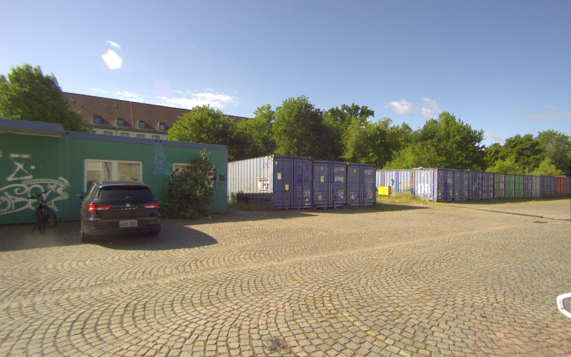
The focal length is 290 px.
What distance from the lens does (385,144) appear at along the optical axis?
49.6 m

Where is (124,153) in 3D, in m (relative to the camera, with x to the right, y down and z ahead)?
(-6.16, -0.97, 11.06)

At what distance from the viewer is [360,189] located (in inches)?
705

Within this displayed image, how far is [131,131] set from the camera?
2416 inches

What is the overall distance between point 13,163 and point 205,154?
6161mm

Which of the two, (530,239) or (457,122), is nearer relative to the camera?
(530,239)

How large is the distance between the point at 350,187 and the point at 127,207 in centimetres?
1308

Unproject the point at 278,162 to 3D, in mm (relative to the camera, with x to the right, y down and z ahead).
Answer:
(-477, -882, 14660)

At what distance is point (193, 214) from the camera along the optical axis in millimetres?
11082

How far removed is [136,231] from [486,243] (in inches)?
338

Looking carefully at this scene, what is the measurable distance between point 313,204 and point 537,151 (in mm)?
82291

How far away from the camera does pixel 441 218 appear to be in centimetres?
1260

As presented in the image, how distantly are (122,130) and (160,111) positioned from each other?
469 inches

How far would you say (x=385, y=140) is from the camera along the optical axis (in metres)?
49.1

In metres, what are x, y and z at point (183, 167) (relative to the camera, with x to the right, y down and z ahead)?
(-4.05, -0.51, 11.43)

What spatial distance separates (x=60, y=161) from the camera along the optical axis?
9934 millimetres

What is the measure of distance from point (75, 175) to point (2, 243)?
3920 mm

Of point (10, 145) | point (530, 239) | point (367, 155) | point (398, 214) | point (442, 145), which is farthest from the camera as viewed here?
point (442, 145)

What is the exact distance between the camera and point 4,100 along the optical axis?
2717cm

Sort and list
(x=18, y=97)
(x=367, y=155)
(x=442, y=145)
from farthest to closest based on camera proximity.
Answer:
(x=442, y=145) > (x=367, y=155) > (x=18, y=97)

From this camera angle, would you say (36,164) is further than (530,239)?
Yes

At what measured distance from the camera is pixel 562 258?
5.85m

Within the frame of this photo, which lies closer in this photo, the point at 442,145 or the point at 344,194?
the point at 344,194
